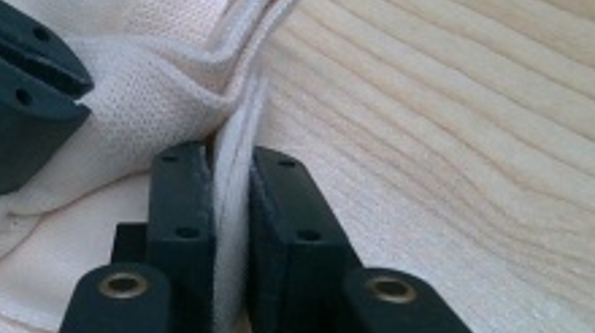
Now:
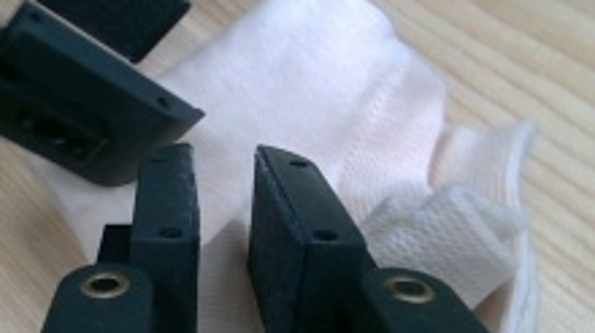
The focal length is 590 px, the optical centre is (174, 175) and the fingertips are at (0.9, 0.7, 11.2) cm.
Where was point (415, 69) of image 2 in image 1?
out of view
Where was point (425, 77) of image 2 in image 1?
out of view
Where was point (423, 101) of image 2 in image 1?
out of view
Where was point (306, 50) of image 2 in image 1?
out of view
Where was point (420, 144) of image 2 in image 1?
[201, 24]
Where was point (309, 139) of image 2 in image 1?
[72, 27]
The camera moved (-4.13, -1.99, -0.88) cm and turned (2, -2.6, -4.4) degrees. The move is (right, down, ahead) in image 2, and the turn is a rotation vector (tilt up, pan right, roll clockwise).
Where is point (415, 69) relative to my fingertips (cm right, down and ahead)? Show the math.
In image 1: out of view, so can't triangulate
Depth: about 12.3 cm
Right of the camera = (x - centre x) * depth / focal length = (415 - 174) * 12.3 / 590 = 5.0 cm
Down from the camera = (y - centre y) * depth / focal length = (69 - 175) * 12.3 / 590 = -2.2 cm
From the fingertips = (right, down, depth) - fingertips = (5.0, -2.2, 12.3) - (0.9, 0.7, 11.2) = (4.1, -2.9, 1.1) cm
Between the fingers? no
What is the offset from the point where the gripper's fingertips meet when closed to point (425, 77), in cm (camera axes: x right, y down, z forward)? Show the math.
In image 1: out of view, so can't triangulate
Depth: about 12.5 cm
Right of the camera = (x - centre x) * depth / focal length = (425 - 174) * 12.5 / 590 = 5.3 cm
Down from the camera = (y - centre y) * depth / focal length = (77 - 175) * 12.5 / 590 = -2.1 cm
From the fingertips = (right, down, depth) - fingertips = (5.3, -2.1, 12.5) - (0.9, 0.7, 11.2) = (4.4, -2.8, 1.3) cm
Between the fingers? no
